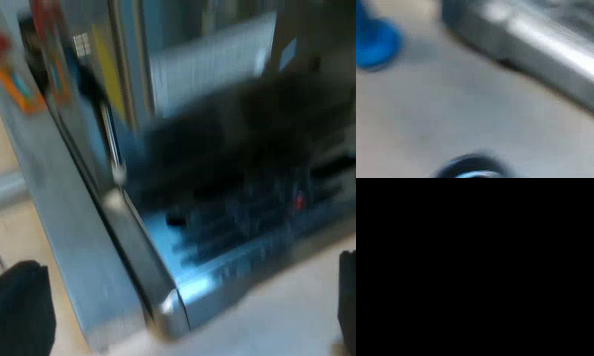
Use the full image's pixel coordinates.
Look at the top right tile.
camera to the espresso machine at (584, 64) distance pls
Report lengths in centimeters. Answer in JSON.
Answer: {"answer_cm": 32.9}
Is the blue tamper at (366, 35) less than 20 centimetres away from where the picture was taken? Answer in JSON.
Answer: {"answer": false}
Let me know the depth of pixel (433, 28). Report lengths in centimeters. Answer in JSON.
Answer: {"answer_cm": 44.3}
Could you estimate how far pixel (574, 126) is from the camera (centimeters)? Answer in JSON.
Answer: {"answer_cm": 36.3}
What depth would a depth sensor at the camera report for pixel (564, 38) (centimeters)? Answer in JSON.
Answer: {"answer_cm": 34.0}
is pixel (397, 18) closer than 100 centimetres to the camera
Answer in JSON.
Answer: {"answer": true}
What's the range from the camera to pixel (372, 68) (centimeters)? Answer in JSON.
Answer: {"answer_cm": 42.3}
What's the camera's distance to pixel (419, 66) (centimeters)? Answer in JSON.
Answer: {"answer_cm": 42.1}
